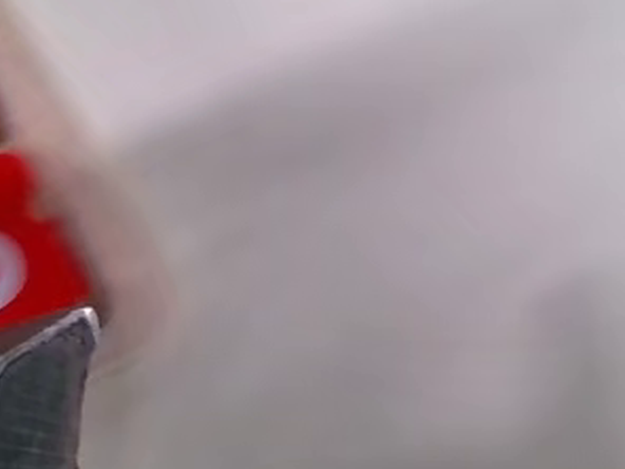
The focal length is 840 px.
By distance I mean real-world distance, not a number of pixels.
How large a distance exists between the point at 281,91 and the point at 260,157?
0.58 inches

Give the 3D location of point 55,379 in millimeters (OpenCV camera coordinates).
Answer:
(-27, 15, 86)

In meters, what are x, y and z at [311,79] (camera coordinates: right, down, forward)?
(0.000, -0.029, 0.159)

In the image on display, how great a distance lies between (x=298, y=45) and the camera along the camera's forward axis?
162 mm

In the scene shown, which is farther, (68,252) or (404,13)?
(404,13)

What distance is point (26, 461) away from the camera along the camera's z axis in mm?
75

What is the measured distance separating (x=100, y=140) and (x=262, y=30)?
39 millimetres

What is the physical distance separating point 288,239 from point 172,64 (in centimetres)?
4.1

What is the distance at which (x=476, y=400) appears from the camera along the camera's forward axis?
134 mm

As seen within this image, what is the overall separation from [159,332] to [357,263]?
0.04 meters

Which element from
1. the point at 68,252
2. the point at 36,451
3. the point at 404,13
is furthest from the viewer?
the point at 404,13

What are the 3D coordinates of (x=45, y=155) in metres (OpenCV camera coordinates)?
(-0.046, -0.014, 0.142)

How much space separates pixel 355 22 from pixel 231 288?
0.203 ft

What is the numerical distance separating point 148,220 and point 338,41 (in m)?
0.05

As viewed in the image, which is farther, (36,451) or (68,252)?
(68,252)

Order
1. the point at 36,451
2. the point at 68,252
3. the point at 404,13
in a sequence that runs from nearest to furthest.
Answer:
the point at 36,451, the point at 68,252, the point at 404,13

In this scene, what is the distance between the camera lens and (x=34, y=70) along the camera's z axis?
149 mm

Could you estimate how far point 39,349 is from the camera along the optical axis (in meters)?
0.08

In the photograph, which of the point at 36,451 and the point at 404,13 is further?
the point at 404,13

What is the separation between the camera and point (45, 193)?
0.452 ft

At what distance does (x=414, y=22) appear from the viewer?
0.17m

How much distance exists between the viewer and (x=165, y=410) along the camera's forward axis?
12.6cm

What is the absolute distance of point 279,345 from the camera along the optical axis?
0.14 meters
